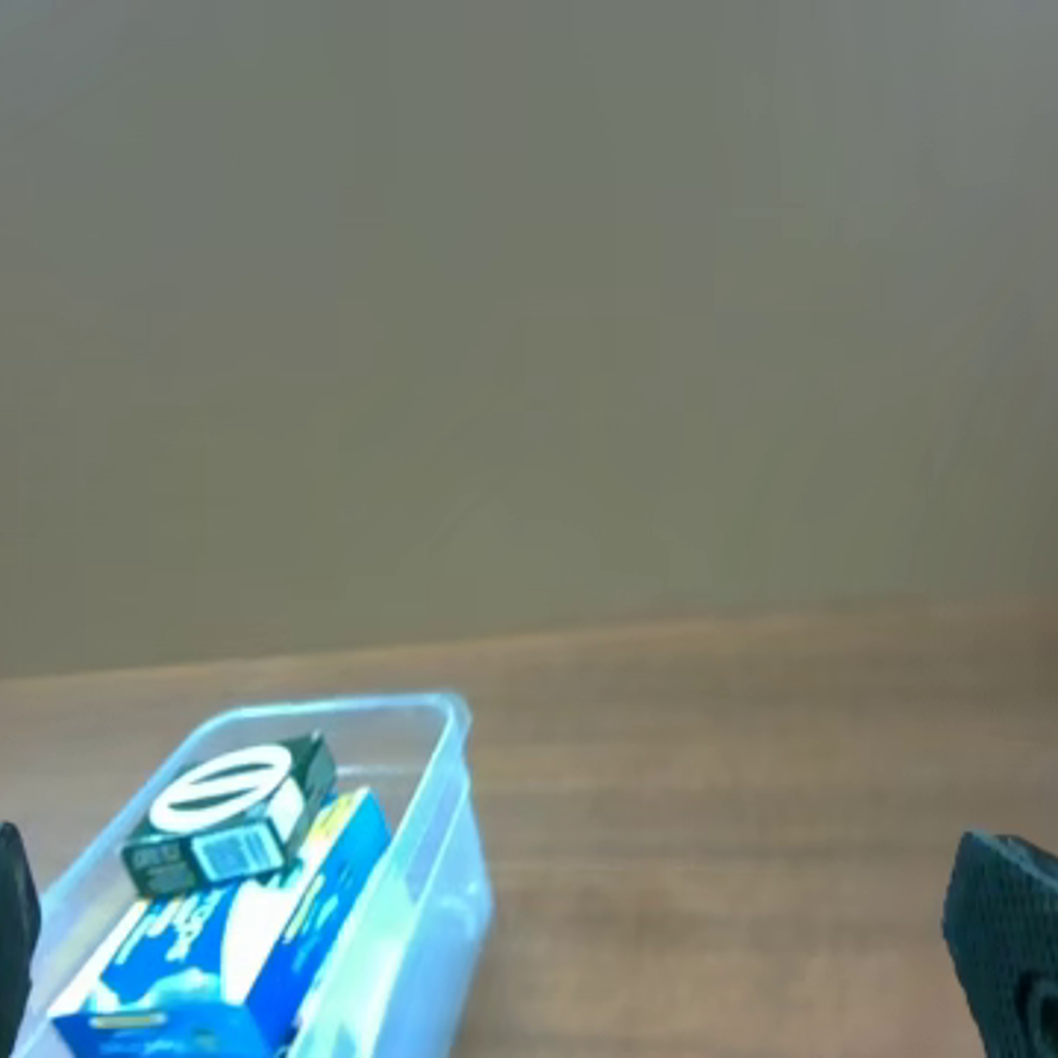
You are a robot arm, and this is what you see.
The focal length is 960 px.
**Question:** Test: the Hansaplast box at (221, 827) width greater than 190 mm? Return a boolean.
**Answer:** False

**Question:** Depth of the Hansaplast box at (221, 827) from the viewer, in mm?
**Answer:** 344 mm

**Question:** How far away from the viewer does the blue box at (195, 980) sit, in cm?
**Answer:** 31.0 cm

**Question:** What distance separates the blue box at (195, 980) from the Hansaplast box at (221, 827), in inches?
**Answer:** 2.1 in

